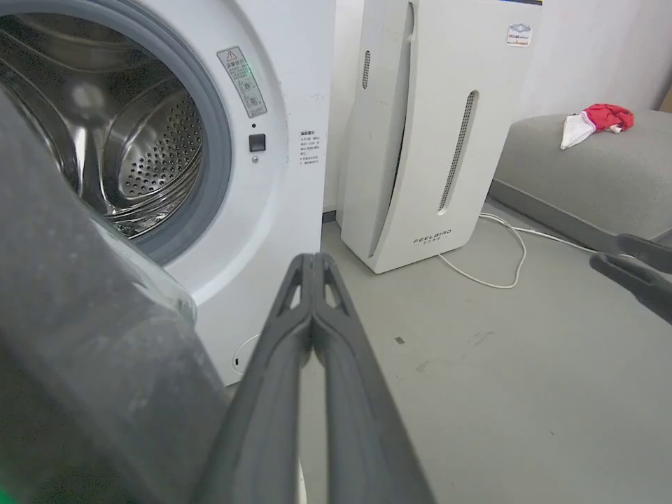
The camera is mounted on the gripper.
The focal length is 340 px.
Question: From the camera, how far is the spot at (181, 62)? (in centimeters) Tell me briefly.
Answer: Seen from the camera, the spot at (181, 62) lies at a depth of 34.8cm.

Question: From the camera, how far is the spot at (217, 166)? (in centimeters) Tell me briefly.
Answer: Seen from the camera, the spot at (217, 166) lies at a depth of 43.2cm.

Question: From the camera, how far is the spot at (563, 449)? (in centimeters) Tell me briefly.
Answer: Seen from the camera, the spot at (563, 449) lies at a depth of 64.5cm.

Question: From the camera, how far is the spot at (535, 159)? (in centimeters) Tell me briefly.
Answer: Seen from the camera, the spot at (535, 159) lies at a depth of 119.1cm.

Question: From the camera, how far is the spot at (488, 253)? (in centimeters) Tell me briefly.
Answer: Seen from the camera, the spot at (488, 253) lies at a depth of 116.3cm.

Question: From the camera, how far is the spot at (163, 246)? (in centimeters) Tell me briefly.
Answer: Seen from the camera, the spot at (163, 246) lies at a depth of 45.4cm.

